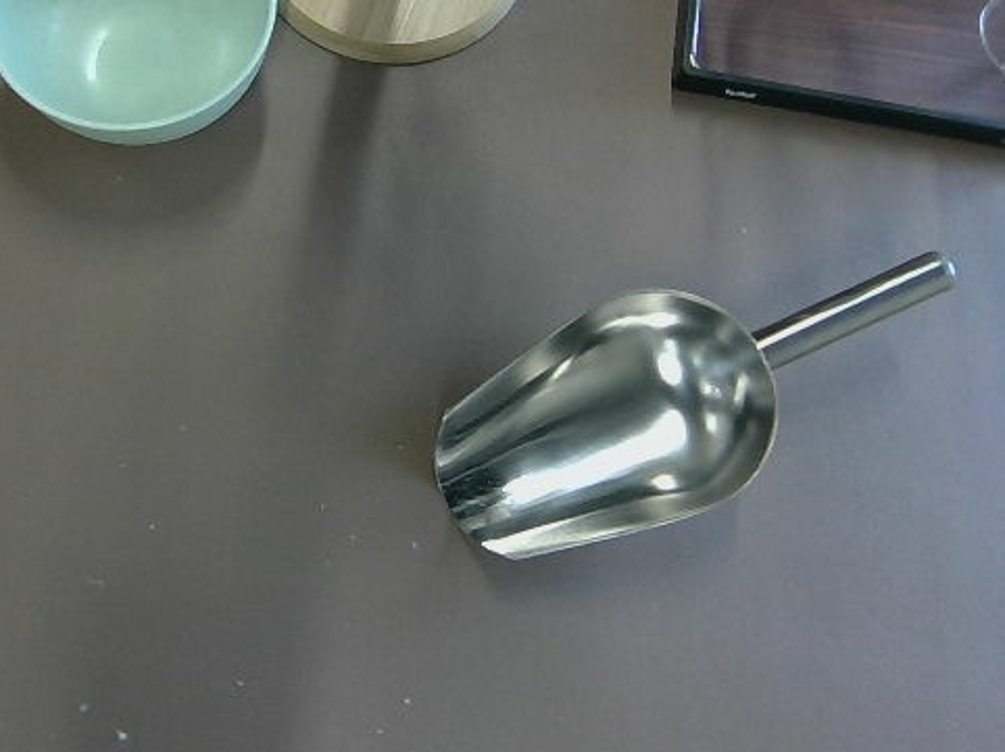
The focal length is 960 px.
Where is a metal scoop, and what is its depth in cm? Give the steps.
Location: (632, 421)
Edges: (451, 508), (947, 261)
Span in pixels = sqrt((947 - 451)**2 + (508 - 261)**2) = 554 px
Actual span ~ 23.9 cm
Distance = focal length * actual span / span in pixels = 960 * 23.9 / 554 = 41.4 cm
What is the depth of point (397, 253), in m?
0.470
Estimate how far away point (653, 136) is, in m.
0.497
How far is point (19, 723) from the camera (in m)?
0.395
